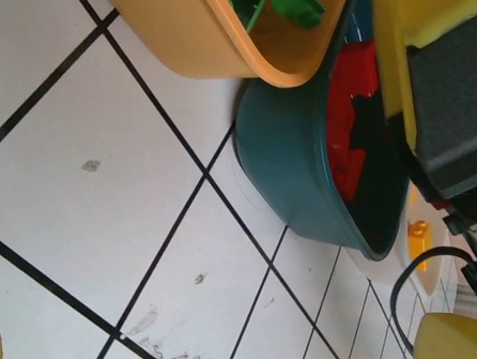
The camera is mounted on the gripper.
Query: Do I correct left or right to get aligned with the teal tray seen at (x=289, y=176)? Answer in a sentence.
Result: In this image, the teal tray seen at (x=289, y=176) sits on the gripper's right.
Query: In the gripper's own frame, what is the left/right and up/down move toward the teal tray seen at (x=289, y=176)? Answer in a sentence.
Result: In the gripper's frame, pointing the fingers straight at the teal tray seen at (x=289, y=176) calls for a shift of 0.049 m right and 0.036 m down.
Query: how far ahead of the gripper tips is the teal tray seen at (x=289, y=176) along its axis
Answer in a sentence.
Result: The gripper's remaining advance to be level with the teal tray seen at (x=289, y=176) is 0.151 m.
